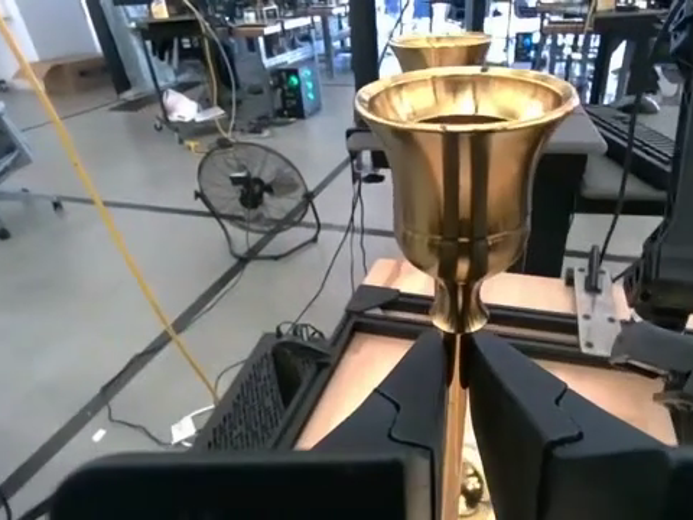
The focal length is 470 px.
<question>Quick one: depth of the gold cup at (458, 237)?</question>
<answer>Around 0.086 metres</answer>
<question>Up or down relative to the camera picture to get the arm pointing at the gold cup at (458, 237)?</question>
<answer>Up</answer>
